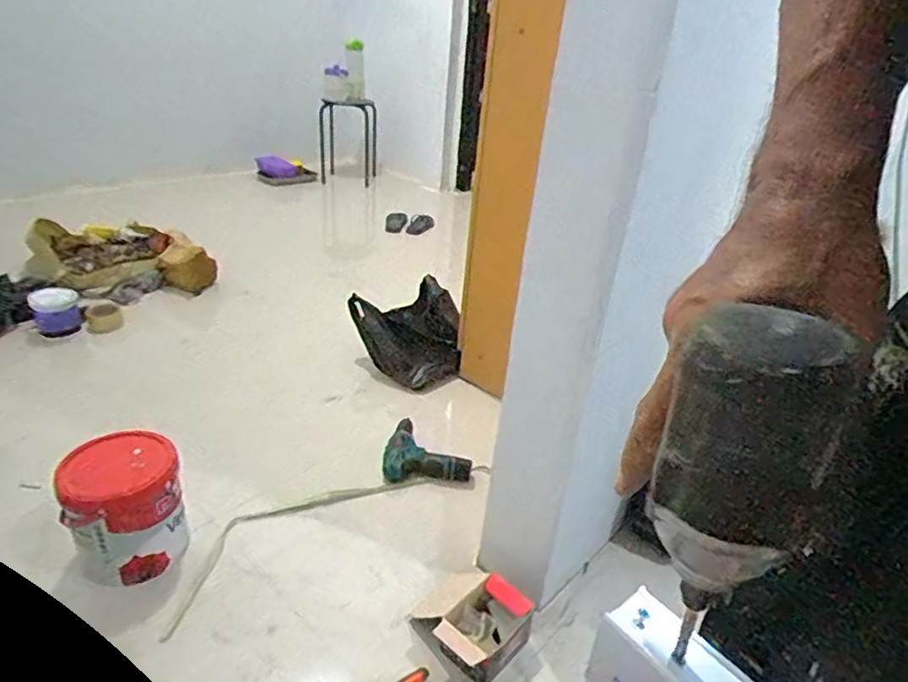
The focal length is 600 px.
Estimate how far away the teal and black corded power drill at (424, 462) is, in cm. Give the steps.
Edge pixels: (382, 462), (472, 462)
Actual size ≈ 19.5 cm
Size in the image = 472 - 382 = 90 px
Depth = focal length · actual size / size in the image = 600 · 19.5 / 90 = 130.0 cm
